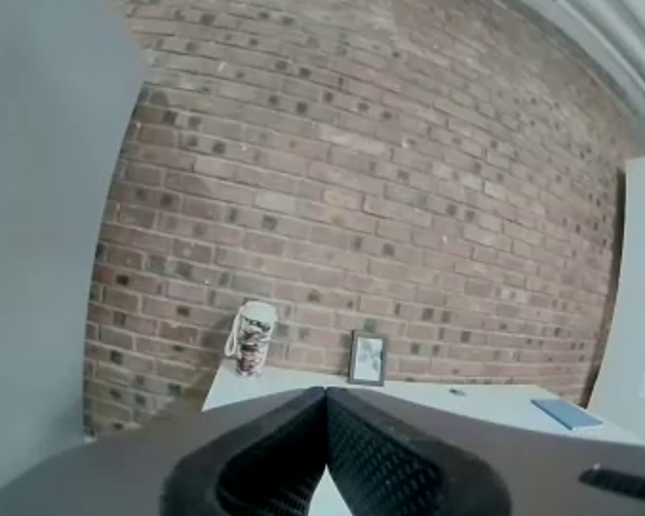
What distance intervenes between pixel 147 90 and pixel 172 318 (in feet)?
2.156

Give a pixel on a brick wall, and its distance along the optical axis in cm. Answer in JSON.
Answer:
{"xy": [387, 168], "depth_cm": 82.9}

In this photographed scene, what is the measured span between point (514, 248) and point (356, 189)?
25.42 inches

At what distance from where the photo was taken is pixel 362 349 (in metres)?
0.814

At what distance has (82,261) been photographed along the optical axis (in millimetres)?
559

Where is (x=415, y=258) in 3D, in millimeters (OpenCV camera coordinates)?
(288, 1, 863)

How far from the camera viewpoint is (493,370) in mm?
959

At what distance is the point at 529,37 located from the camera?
952 millimetres

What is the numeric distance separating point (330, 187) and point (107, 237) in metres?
0.640

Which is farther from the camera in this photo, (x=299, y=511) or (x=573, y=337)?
(x=573, y=337)

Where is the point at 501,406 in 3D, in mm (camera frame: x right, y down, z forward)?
(554, 463, 755)

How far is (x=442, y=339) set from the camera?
2.952 feet

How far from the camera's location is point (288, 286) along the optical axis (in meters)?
0.788

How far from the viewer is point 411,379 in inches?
34.81

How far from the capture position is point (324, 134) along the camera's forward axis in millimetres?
785

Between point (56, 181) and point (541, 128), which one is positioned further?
point (541, 128)

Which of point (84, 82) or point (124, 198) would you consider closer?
point (84, 82)

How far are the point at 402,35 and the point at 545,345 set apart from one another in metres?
1.334
